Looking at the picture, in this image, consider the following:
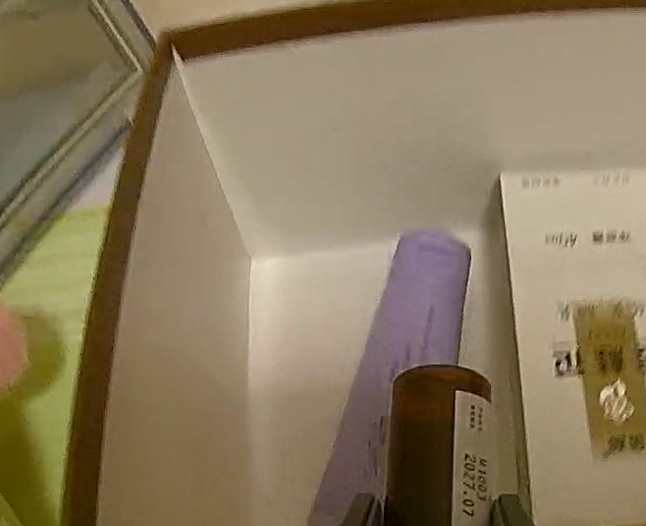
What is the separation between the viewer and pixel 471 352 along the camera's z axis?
25.2 centimetres

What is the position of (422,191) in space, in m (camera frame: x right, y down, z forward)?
(0.037, -0.028, 0.276)

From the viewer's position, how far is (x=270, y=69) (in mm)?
231

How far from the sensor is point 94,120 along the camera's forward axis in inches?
13.95

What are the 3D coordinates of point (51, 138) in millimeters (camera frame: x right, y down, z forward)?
(-134, -62, 339)

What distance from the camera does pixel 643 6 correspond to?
0.683ft

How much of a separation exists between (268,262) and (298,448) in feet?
0.28

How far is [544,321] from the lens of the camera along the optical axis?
22.4 cm

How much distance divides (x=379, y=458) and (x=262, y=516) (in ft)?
0.15

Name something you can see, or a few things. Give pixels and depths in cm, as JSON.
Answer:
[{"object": "brown bottle", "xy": [438, 465], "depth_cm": 14.2}, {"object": "purple tube", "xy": [398, 321], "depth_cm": 25.1}, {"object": "flat white carton", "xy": [608, 356], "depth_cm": 21.2}]

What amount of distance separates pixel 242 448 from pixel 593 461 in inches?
4.69

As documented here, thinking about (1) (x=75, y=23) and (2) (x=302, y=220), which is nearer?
(2) (x=302, y=220)

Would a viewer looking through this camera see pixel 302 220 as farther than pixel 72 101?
No

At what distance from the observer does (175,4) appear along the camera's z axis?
15.49 inches

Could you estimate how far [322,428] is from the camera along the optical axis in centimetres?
25.5

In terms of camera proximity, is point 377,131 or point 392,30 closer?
point 392,30

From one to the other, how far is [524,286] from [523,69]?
7.3 cm

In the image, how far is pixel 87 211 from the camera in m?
0.35
